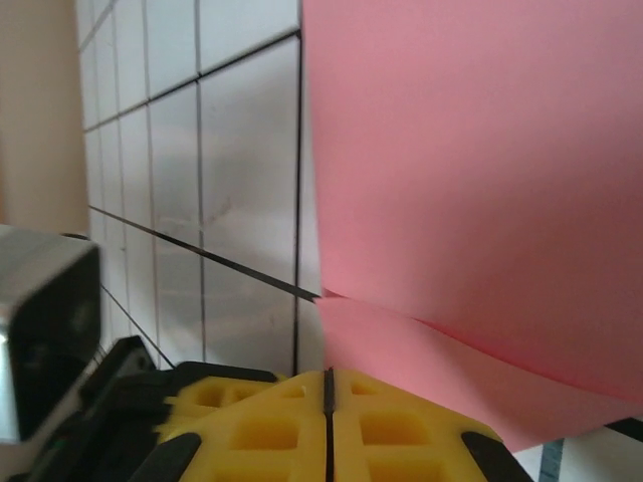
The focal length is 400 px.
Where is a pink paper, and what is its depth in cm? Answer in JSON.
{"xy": [529, 409], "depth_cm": 9.1}
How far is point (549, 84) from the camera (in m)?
0.082
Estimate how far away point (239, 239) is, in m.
0.199
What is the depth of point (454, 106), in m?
0.100
